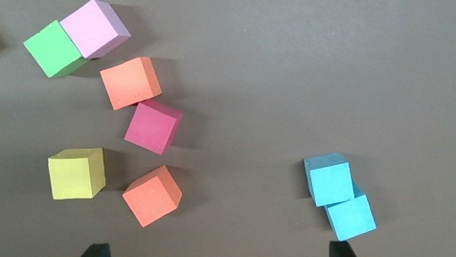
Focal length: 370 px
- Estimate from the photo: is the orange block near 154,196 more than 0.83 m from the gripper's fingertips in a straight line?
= no
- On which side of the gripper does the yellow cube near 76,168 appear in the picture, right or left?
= left
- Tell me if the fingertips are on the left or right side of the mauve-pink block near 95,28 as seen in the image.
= right
